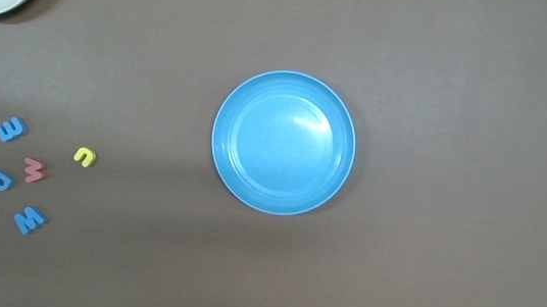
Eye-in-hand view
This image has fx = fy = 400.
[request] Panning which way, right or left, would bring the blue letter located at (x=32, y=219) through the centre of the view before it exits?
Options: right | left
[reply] left
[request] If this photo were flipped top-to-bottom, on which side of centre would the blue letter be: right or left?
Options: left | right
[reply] left
